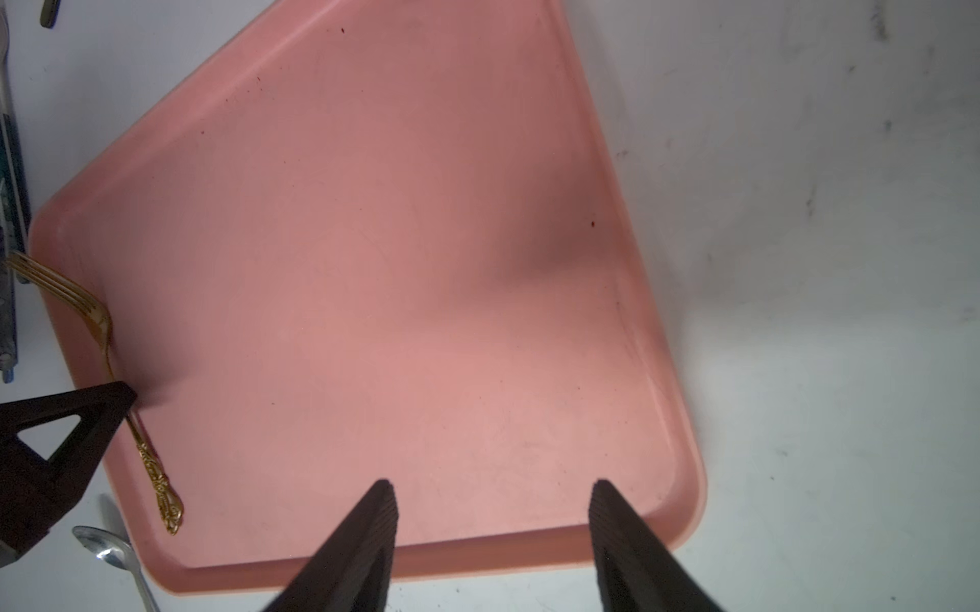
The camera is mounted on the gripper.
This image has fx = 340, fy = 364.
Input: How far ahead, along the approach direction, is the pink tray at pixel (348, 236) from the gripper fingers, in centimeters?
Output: approx. 10.9 centimeters
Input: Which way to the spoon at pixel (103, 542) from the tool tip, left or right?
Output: left
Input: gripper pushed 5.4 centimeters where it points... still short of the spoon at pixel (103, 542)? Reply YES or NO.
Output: YES
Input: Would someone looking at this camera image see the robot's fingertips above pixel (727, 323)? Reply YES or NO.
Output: NO
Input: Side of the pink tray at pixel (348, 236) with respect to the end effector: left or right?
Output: left
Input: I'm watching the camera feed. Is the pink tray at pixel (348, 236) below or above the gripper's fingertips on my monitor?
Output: above
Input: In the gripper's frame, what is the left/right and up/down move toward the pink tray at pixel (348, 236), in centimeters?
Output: left by 7.4 centimeters, then up by 3.7 centimeters
